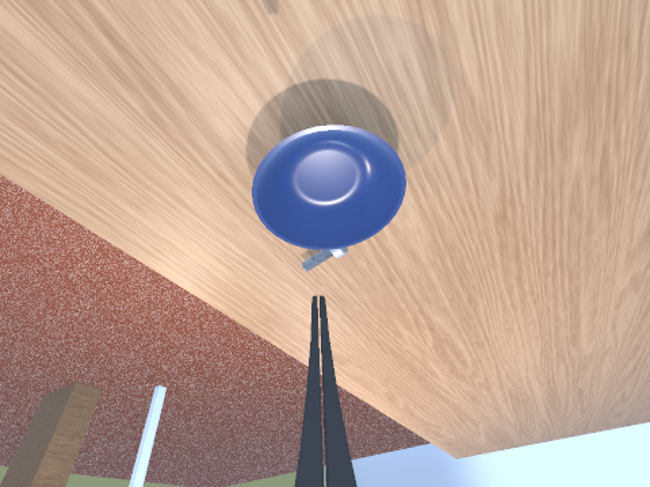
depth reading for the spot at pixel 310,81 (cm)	20.0
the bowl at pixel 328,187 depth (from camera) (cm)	25.3
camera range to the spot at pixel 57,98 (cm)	19.4
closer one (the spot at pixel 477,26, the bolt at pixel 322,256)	spot at pixel 477,26
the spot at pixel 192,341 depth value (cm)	177.4
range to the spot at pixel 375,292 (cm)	36.9
